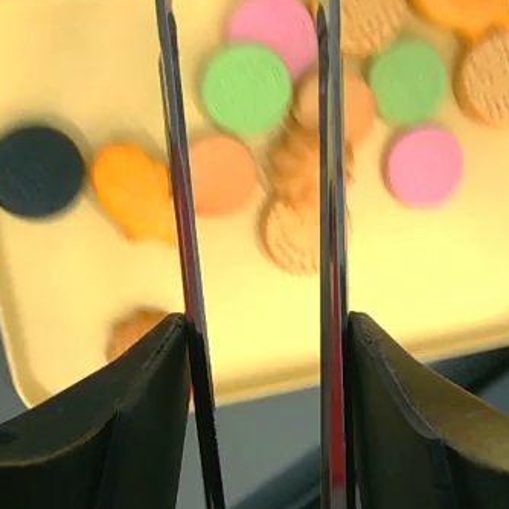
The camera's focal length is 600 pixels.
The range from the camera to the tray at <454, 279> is 34 centimetres.
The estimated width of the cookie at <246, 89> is 4 centimetres.
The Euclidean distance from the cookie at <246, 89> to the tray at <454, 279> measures 16 centimetres.
